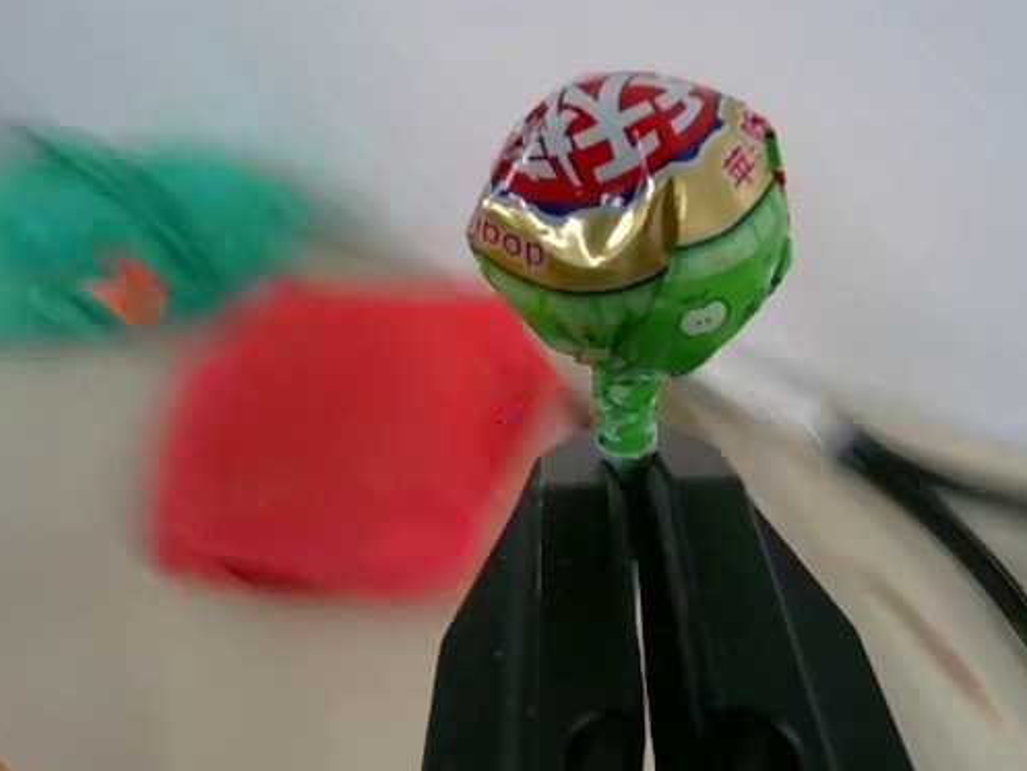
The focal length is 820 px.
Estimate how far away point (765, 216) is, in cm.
7.8
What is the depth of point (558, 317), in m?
0.079
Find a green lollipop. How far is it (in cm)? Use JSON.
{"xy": [631, 228], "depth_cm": 7.4}
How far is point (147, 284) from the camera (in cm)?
59.4
